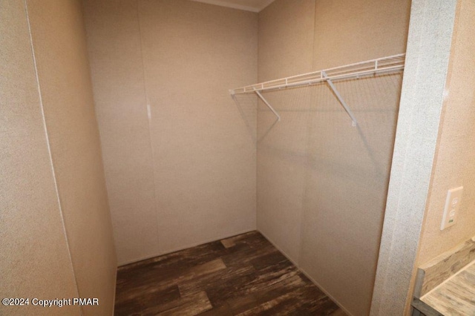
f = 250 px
Prompt: Which is the more faraway one, the shelf support rod at x=340, y=98 or the wall outlet plate at x=451, y=207?
Response: the shelf support rod

Prompt: Length of the straight line joining the wall outlet plate at x=451, y=207 and the shelf support rod at x=340, y=98, in mm?
Response: 652 mm

Prompt: I'm wondering how far the surface at x=366, y=181 is from the surface at x=474, y=212. (in mm)
Response: 434 mm

Prompt: Depth to the surface at x=168, y=76, please. (in mm)
Response: 1740 mm

Prompt: the surface at x=416, y=210 or the surface at x=366, y=181 nearer to camera
Response: the surface at x=416, y=210

